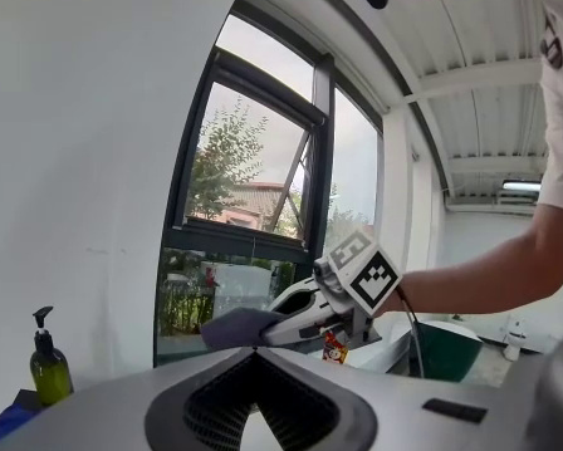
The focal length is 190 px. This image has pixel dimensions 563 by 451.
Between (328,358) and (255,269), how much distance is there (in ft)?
1.92

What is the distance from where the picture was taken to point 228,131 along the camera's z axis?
83.0 centimetres

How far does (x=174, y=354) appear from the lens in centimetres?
67.3

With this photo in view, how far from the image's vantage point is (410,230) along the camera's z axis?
60.06 inches

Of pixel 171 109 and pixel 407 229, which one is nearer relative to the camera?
pixel 171 109

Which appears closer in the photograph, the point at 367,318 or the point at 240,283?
the point at 367,318

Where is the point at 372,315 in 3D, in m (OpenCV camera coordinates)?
(0.115, 0.106, 0.208)

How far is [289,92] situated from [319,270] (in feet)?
3.48

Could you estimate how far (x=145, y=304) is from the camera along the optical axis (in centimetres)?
31.6

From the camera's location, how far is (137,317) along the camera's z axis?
302 millimetres

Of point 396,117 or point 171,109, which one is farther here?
point 396,117

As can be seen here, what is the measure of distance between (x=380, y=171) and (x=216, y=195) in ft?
5.98

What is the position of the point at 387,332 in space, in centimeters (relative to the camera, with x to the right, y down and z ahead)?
(92.1, 85.2, 135.5)

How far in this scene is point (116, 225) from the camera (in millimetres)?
293

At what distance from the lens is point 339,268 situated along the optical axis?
0.23m

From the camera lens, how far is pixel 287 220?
102.9 cm

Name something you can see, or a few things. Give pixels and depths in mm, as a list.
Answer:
- cloth (239,324): 218 mm

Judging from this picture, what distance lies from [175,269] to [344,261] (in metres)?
0.72
